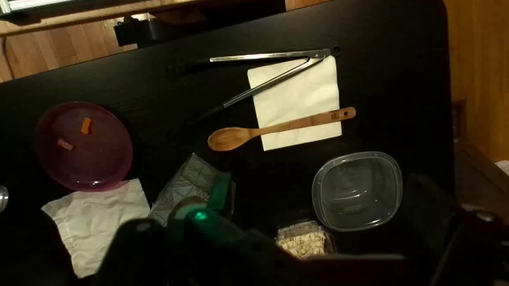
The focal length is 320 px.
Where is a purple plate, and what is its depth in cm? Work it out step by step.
Location: (87, 164)
Edges: (35, 146), (132, 146)
Size in the image = 132 − 35 = 97 px
Actual size ≈ 18.8 cm
Depth = focal length × actual size ÷ size in the image = 320 × 18.8 ÷ 97 = 62.0 cm
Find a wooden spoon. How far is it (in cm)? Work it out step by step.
Location: (280, 126)
Edges: (207, 142), (352, 118)
Size in the image = √((352 − 207)² + (142 − 118)²) = 147 px
Actual size ≈ 29.7 cm
Depth = focal length × actual size ÷ size in the image = 320 × 29.7 ÷ 147 = 64.7 cm
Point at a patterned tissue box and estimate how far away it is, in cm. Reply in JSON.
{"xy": [192, 179], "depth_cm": 55.9}
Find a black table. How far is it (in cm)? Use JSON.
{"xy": [389, 60], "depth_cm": 62.5}
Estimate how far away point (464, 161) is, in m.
1.18
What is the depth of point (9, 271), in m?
0.73
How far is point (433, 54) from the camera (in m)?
0.63
